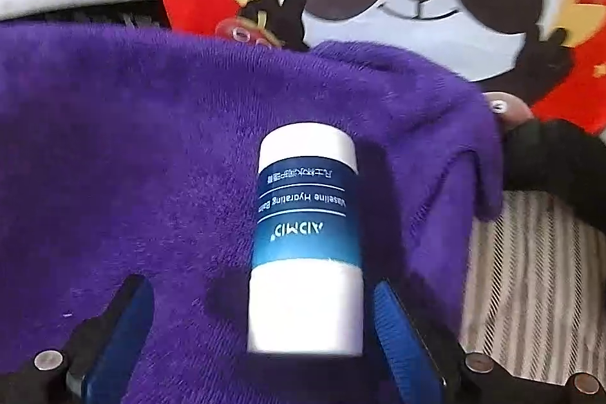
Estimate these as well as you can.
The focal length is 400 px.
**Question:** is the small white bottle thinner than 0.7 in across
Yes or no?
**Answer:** no

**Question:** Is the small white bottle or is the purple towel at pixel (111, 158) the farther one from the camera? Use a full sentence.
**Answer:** Of the pair the small white bottle and the purple towel at pixel (111, 158), the one farther out is the purple towel.

